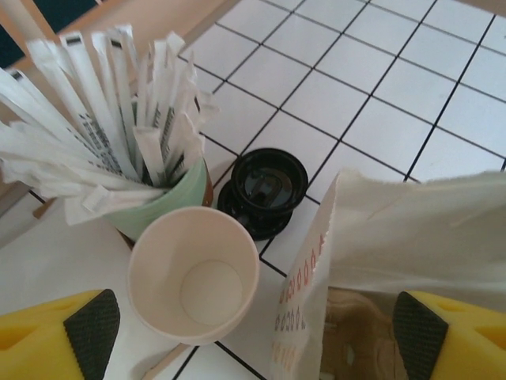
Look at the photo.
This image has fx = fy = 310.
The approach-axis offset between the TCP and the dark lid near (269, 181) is 28 centimeters.
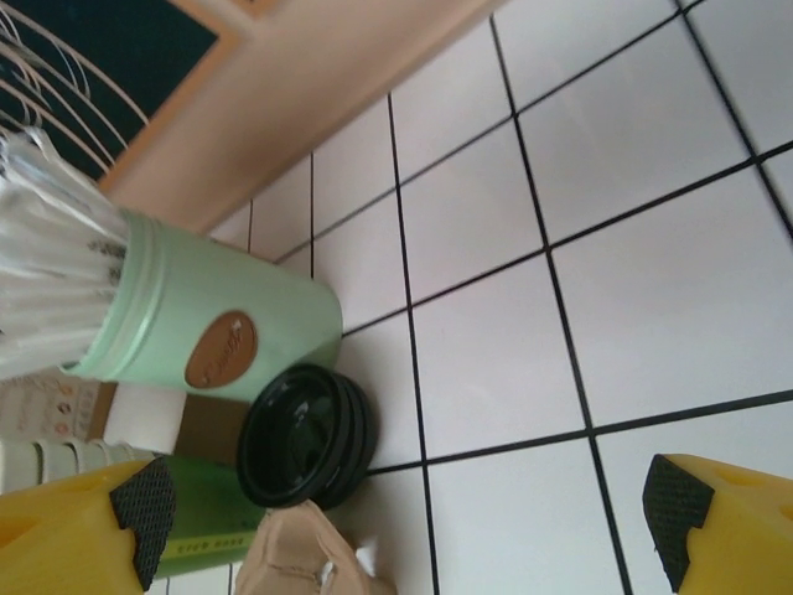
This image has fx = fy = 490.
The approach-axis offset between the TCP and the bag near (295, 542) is 13 centimeters.
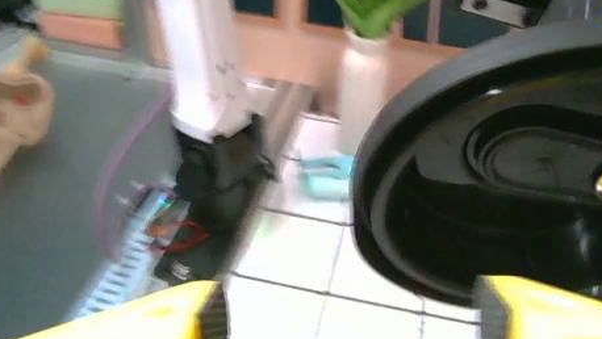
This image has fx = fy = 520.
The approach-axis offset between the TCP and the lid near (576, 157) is 3 centimeters.
